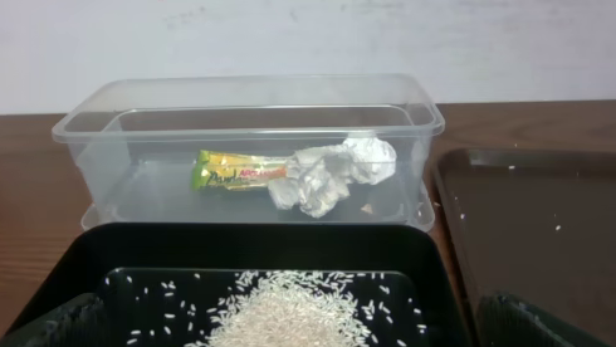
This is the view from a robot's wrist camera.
From the look of it, the spot at pixel (291, 304) is 30 cm from the camera.
In this image, the depth of the rice located at (288, 340) is roughly 27 cm.
Between the spot at pixel (351, 218) and the spot at pixel (438, 314), the one that lies farther from the camera is the spot at pixel (351, 218).
The spot at pixel (371, 189) and the spot at pixel (257, 131) differ in depth, and the closer of them is the spot at pixel (257, 131).
The camera sees the spot at pixel (322, 216) at a depth of 37 cm.
The segment joining the spot at pixel (257, 131) and the rice located at (288, 340) has a length of 15 cm.
The camera is separated from the spot at pixel (117, 200) by 37 cm.
